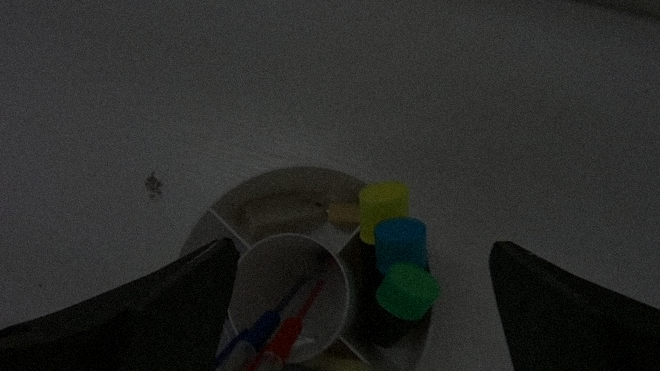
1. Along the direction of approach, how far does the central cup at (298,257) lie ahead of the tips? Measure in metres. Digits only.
0.051
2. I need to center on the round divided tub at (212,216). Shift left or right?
left
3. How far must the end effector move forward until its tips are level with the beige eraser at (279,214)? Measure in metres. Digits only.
0.088
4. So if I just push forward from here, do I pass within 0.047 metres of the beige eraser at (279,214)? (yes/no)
No.
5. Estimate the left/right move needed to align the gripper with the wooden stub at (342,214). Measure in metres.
0.012 to the left
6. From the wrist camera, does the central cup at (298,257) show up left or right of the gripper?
left
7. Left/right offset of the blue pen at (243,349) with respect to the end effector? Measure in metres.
0.054 to the left
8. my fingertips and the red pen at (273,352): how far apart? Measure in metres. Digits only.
0.085
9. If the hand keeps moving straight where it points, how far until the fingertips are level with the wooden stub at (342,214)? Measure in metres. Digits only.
0.098
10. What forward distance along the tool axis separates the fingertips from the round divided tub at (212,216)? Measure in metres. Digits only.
0.075
